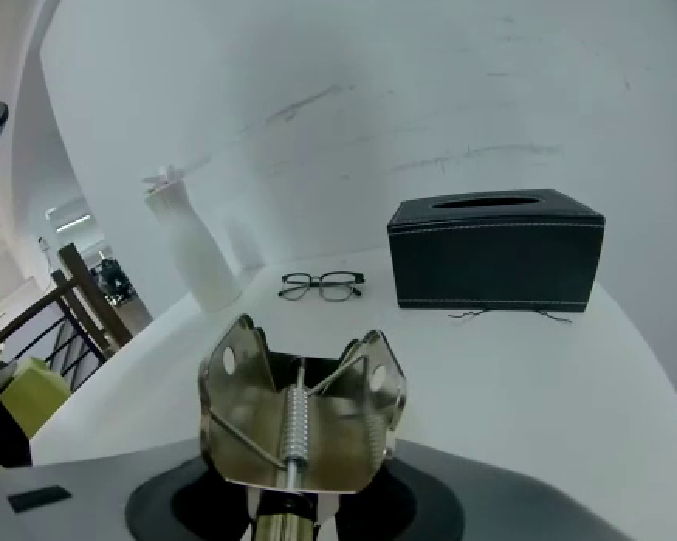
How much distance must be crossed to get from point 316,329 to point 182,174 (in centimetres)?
53.0

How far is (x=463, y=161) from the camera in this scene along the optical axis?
34.4 centimetres

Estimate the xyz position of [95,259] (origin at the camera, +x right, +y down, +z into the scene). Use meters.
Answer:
(-4.935, -0.472, 3.322)

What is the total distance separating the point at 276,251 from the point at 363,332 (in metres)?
0.329

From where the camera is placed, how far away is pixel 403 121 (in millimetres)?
344

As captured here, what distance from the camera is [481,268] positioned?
20.6 centimetres

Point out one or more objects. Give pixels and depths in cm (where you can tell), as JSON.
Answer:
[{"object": "clip", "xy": [296, 410]}, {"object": "black tissue box", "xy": [496, 251], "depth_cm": 19.4}]

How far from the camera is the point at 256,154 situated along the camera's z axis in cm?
42.8

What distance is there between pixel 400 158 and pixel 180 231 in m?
0.371

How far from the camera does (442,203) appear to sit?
25.6cm

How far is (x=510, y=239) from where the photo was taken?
0.606ft

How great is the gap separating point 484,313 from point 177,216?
1.429 ft

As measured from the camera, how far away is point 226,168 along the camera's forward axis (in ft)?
1.506

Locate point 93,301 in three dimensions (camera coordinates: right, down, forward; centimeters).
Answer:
(-201.8, 16.7, 130.2)

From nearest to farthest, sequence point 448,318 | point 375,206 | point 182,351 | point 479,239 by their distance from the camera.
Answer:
point 479,239 → point 448,318 → point 182,351 → point 375,206

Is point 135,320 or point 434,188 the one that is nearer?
point 434,188

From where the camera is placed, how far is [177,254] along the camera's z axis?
0.338 m

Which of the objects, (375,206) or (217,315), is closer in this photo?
(217,315)
